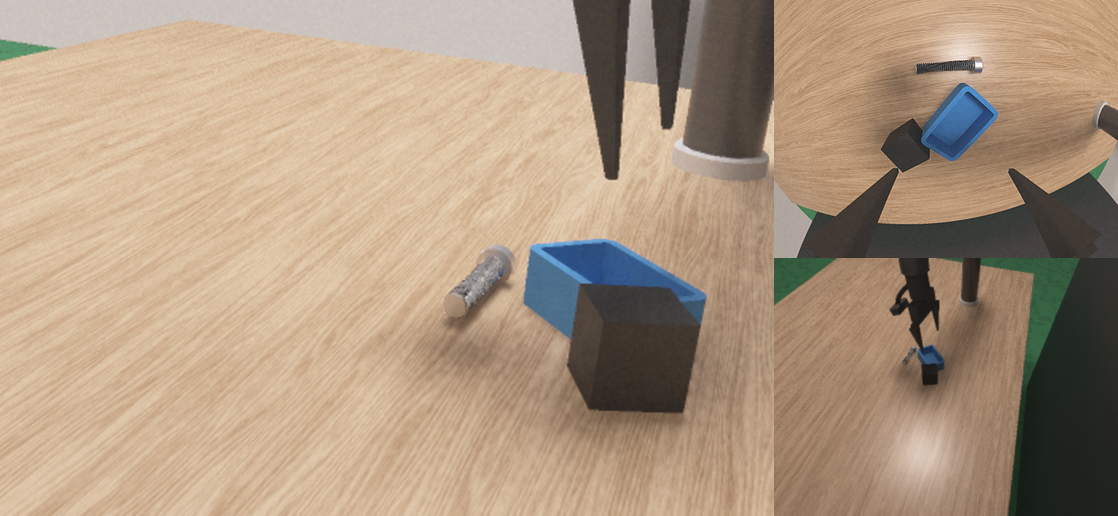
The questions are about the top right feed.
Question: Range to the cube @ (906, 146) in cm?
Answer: Approx. 18.2 cm

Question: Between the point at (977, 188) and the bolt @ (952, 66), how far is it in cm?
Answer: Approx. 26.4 cm

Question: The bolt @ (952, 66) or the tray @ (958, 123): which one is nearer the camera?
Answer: The bolt

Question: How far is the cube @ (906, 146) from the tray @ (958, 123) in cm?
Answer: Approx. 9.0 cm

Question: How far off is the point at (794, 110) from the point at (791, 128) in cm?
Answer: Approx. 6.2 cm

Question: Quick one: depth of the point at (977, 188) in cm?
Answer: Approx. 30.2 cm

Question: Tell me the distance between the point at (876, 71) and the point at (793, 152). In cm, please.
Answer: Approx. 37.2 cm

